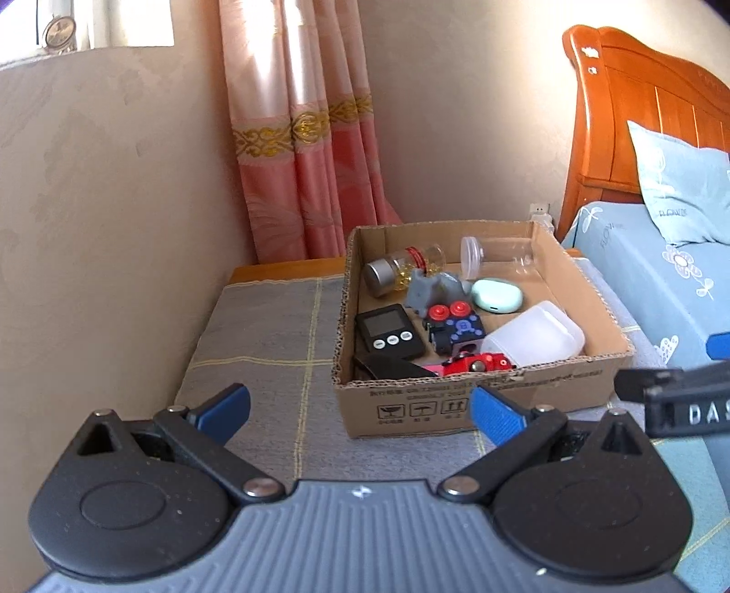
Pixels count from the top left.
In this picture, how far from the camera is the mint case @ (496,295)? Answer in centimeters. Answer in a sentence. In camera coordinates, the mint case @ (496,295) has a depth of 35.2 cm.
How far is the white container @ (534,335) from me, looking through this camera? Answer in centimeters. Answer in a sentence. Relative to the camera, the white container @ (534,335) sits at a depth of 27.3 cm.
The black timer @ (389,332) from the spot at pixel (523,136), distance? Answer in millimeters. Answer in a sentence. The distance of the black timer @ (389,332) from the spot at pixel (523,136) is about 1010 mm.
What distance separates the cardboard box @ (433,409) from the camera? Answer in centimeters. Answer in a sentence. Seen from the camera, the cardboard box @ (433,409) lies at a depth of 24.6 cm.
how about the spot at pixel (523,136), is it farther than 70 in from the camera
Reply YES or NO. NO.
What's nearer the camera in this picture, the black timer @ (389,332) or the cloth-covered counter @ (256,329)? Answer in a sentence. Between the black timer @ (389,332) and the cloth-covered counter @ (256,329), the one more in the foreground is the black timer.
